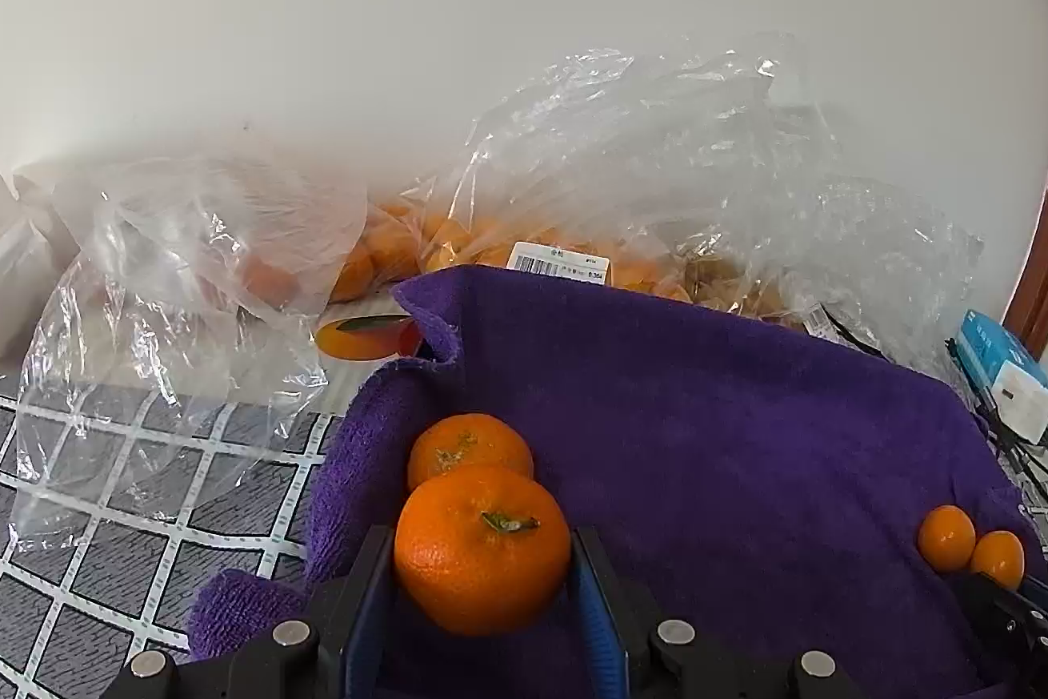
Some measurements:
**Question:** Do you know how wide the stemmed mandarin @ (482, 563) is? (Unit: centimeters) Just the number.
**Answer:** 3.9

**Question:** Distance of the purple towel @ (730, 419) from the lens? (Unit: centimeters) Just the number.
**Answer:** 21.5

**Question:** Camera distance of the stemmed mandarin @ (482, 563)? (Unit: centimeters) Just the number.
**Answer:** 9.8

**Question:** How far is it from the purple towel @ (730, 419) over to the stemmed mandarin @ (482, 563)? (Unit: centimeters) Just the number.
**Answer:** 17.0

